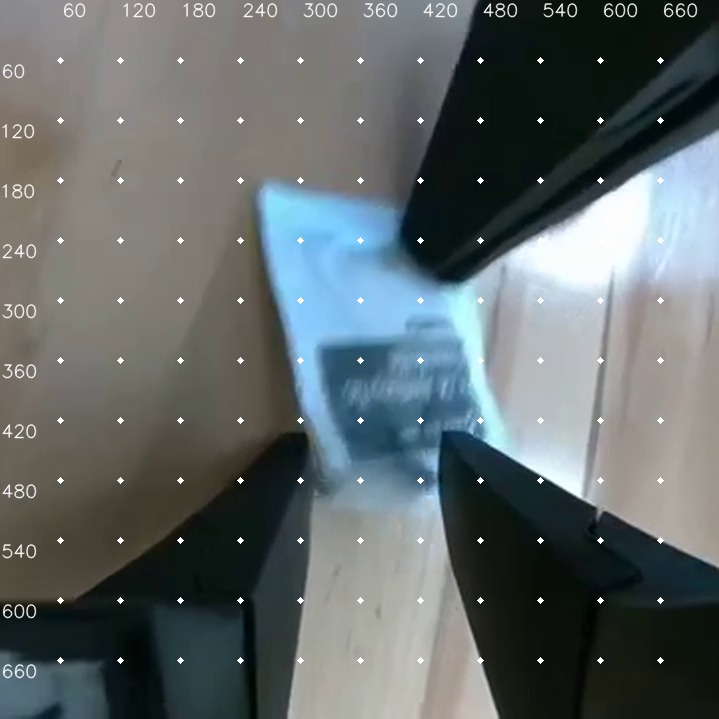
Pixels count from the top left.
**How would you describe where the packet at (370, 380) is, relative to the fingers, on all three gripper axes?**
left 0.1 inches; up 0.5 inches; forward 0.4 inches

